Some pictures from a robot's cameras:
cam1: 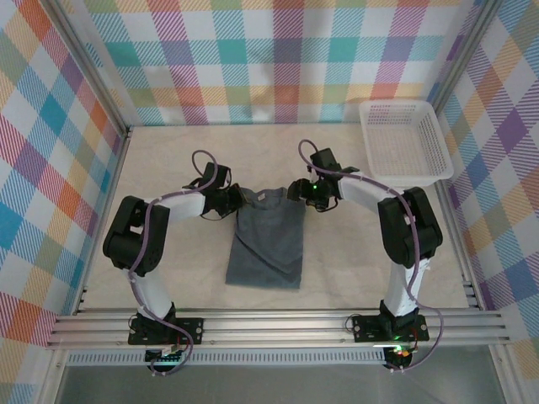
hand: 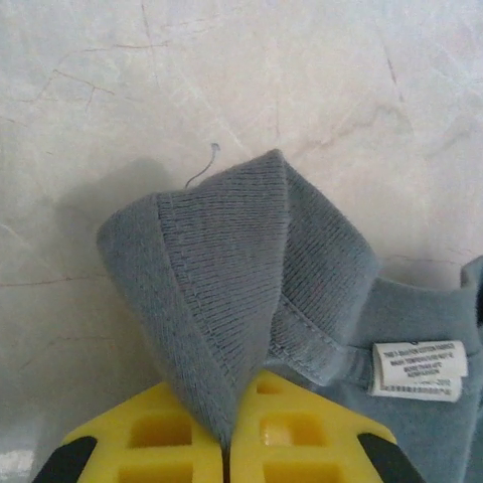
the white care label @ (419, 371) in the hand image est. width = 17 mm
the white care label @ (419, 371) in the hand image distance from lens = 117 mm
